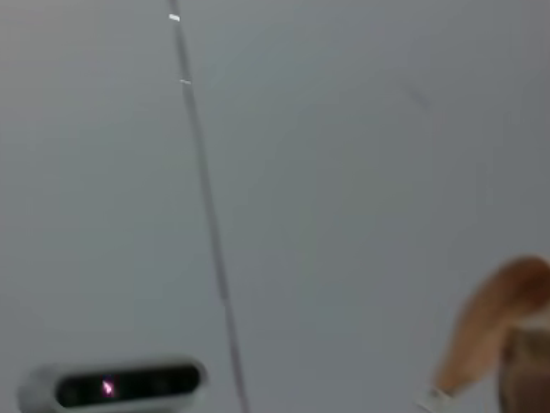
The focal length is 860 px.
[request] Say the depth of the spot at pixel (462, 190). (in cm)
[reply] 88.6 centimetres
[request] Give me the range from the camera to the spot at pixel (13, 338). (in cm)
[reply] 77.9 centimetres
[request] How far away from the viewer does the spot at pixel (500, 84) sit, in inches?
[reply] 35.6 inches
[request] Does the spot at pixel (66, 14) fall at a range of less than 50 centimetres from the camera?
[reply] No
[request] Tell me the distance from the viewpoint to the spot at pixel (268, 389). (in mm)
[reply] 825 millimetres
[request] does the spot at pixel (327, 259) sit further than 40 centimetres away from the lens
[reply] Yes
